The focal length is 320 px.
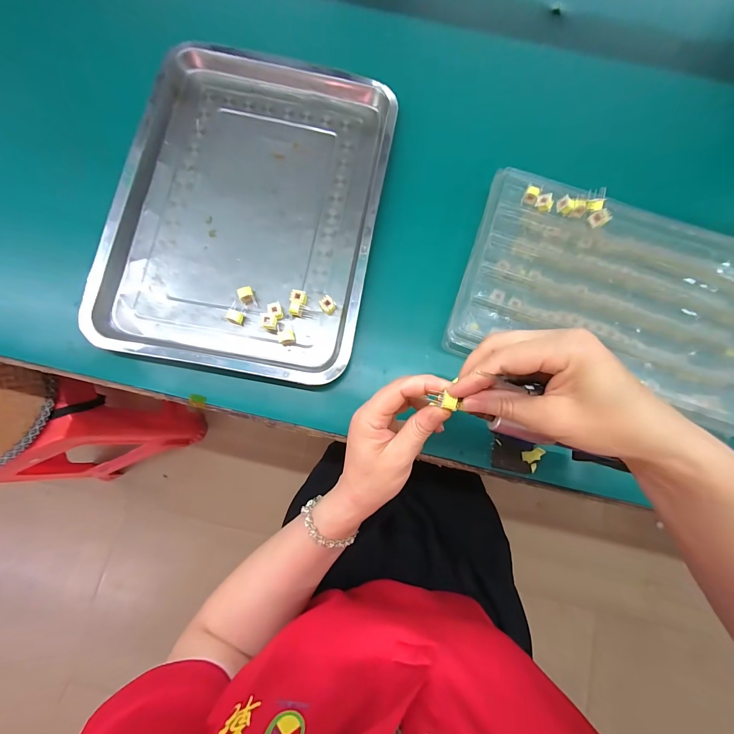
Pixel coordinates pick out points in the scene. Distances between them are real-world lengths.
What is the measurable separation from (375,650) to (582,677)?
3.834 feet

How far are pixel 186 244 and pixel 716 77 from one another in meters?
0.761

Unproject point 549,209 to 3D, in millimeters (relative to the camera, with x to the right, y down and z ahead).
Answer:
(196, -169, 345)

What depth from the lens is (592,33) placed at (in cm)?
45.3

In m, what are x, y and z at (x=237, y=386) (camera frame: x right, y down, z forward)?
(-0.143, 0.021, 0.353)

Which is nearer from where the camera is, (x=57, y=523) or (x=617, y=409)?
(x=617, y=409)

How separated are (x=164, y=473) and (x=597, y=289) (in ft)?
3.798

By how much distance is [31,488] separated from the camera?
3.884 ft

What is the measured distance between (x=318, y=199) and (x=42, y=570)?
6.096 ft

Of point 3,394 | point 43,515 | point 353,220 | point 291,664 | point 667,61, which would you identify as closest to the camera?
point 291,664

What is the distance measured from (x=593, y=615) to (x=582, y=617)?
3.7 cm

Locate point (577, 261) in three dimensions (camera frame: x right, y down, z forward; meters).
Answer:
(0.244, -0.123, 0.373)

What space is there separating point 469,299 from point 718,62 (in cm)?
55.5

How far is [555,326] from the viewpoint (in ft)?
1.176

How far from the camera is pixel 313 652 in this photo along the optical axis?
0.226 meters

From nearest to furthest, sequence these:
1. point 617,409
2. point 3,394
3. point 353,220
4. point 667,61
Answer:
point 617,409 → point 353,220 → point 667,61 → point 3,394

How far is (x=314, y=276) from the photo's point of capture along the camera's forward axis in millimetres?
376

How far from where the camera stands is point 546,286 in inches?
14.26

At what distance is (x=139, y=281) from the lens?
14.47 inches

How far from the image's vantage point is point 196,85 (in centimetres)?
40.0

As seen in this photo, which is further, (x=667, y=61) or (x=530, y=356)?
(x=667, y=61)

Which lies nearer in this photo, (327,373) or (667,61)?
(327,373)

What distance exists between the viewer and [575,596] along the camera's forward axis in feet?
3.243
